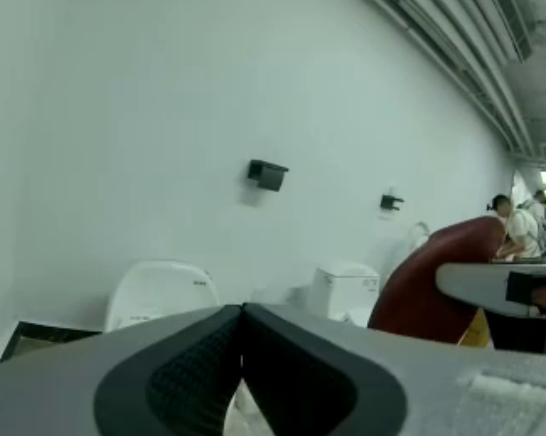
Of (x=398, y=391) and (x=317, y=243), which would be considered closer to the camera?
(x=398, y=391)

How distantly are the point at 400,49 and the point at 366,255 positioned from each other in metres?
1.64

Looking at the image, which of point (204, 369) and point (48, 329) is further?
point (48, 329)

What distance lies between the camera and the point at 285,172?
1276 millimetres

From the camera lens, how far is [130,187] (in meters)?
1.01

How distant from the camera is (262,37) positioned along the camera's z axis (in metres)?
1.12

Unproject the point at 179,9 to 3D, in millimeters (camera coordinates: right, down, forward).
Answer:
(-421, -965, 884)

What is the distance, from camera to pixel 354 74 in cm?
148.3

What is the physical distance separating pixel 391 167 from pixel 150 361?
6.755 ft

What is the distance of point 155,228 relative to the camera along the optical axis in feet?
3.64

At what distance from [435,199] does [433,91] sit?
101.7cm

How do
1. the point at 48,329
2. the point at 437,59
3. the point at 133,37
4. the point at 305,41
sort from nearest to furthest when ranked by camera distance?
the point at 133,37
the point at 48,329
the point at 305,41
the point at 437,59

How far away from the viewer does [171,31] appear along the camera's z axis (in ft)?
2.95

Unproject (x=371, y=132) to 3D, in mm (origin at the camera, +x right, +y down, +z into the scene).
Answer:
(698, -579, 1662)

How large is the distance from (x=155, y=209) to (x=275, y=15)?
1.21 meters

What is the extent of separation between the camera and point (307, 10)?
1206 mm

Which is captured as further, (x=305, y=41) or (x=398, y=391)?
(x=305, y=41)

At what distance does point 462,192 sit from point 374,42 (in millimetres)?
2077

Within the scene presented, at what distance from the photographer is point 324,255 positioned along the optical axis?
1.67 meters

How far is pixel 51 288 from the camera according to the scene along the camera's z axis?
0.92 meters

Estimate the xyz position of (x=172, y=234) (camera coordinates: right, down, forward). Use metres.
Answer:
(-0.473, 0.089, 1.159)

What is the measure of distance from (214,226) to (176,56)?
2.770ft

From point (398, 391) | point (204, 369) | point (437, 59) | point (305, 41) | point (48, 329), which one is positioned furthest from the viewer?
point (437, 59)
